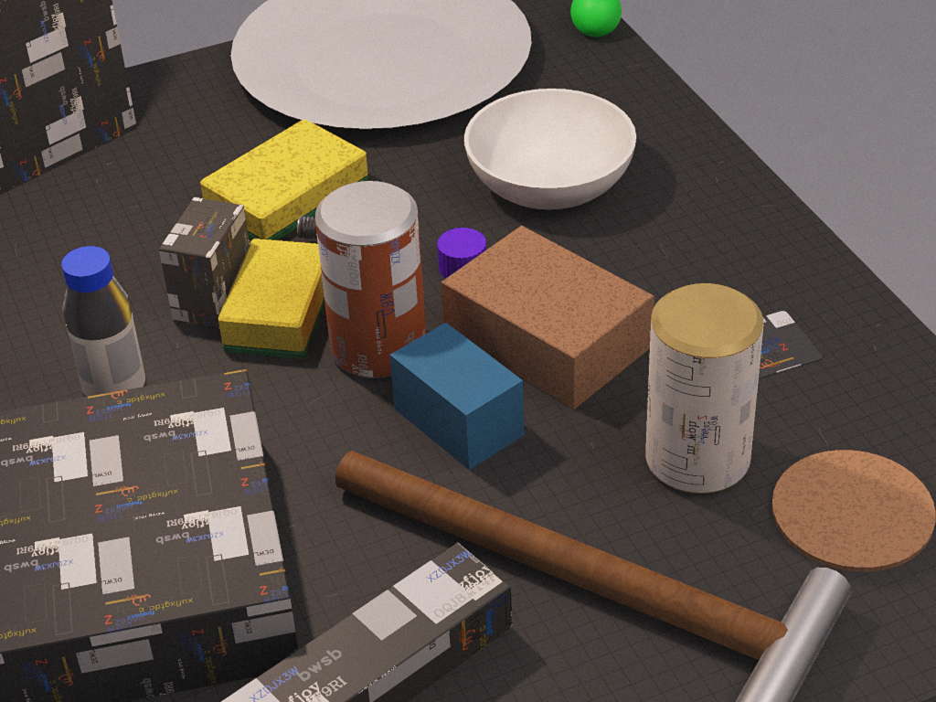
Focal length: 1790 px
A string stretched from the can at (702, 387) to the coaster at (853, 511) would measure 0.132 m.
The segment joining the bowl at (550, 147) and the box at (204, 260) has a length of 0.315 m.
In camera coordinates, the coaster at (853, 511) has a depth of 1.094 m.
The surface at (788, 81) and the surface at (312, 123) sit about 1.888 m from each other.
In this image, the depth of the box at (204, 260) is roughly 1.210 m.
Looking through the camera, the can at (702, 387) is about 1.050 m away.
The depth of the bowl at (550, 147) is 1.386 m.
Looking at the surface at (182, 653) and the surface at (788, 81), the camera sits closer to the surface at (182, 653).
